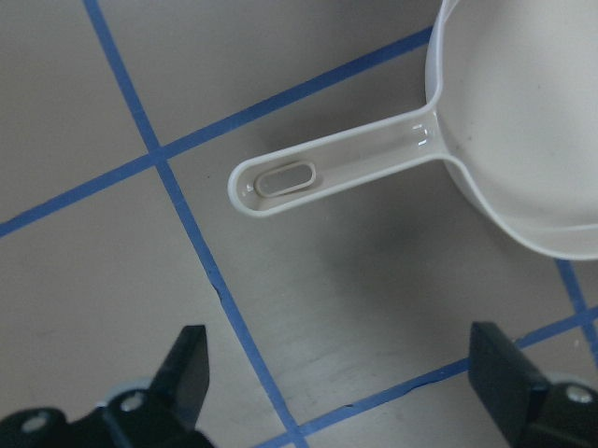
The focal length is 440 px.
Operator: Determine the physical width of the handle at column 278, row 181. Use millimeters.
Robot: 30 mm
